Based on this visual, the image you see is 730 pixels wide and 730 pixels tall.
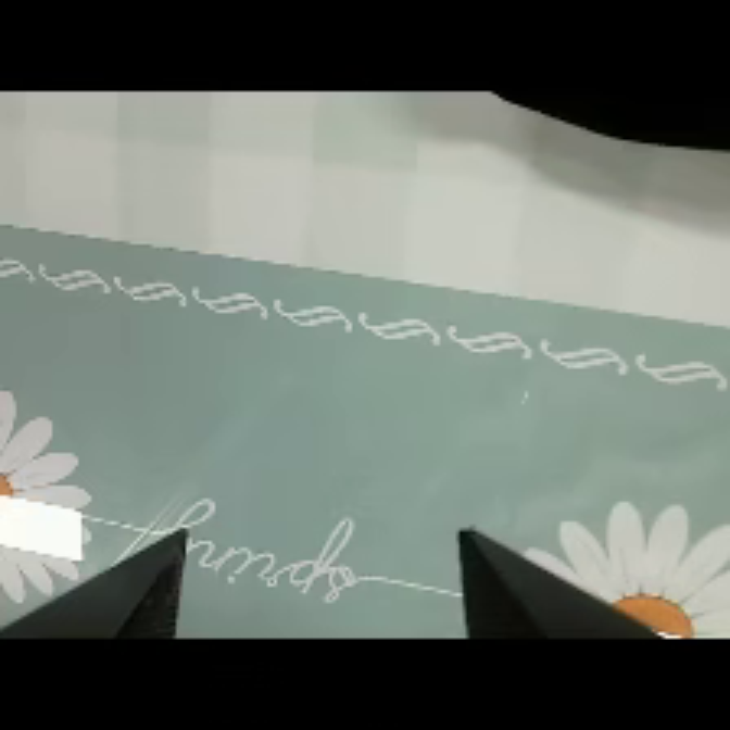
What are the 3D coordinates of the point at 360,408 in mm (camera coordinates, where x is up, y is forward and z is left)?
(-2, 332, -19)

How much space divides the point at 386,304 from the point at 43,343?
162 mm

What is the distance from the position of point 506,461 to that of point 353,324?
3.49 inches

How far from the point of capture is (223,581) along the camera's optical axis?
37.0cm

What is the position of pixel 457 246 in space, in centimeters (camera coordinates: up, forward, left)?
(6.3, 29.3, -5.5)

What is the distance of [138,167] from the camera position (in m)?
0.309

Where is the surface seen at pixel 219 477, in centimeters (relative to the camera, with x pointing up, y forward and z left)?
(-3.5, 35.9, 4.7)

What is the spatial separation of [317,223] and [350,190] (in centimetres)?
1.9

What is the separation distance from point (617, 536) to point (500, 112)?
177 mm

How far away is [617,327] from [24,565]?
31.5 centimetres

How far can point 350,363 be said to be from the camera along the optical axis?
32.5 centimetres

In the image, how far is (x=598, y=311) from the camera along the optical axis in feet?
0.952

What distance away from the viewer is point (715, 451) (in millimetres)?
299

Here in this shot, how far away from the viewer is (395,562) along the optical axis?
1.120 feet

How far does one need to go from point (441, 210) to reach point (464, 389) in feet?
0.245

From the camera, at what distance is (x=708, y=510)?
0.306 m

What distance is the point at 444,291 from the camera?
11.86 inches

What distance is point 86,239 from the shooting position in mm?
326
